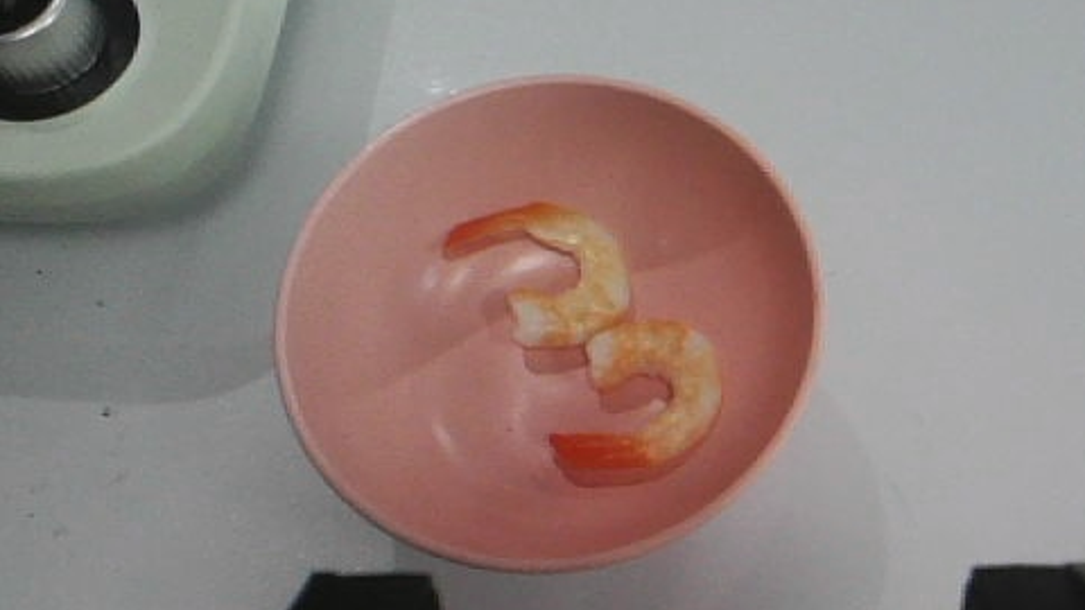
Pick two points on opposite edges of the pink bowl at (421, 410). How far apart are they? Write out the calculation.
True size ~ 13.2 cm
Opposite edges: (276, 324), (819, 324)
Size in the image = 819 - 276 = 543 px
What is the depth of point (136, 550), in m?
0.311
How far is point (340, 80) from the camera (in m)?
0.373
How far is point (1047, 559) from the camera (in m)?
0.308
